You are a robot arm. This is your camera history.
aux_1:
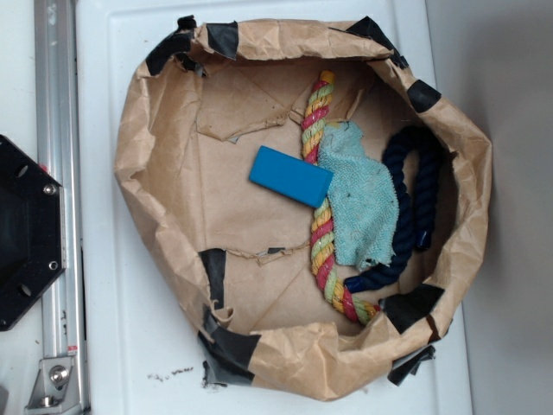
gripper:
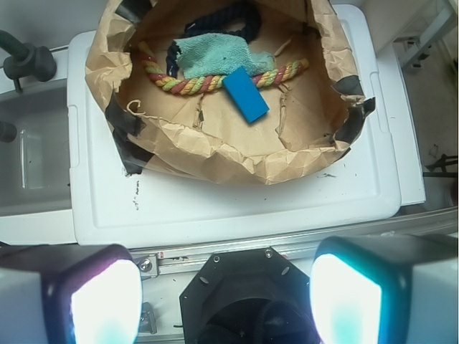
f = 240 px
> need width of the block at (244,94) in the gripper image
32 millimetres
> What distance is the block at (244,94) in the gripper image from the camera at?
286 millimetres
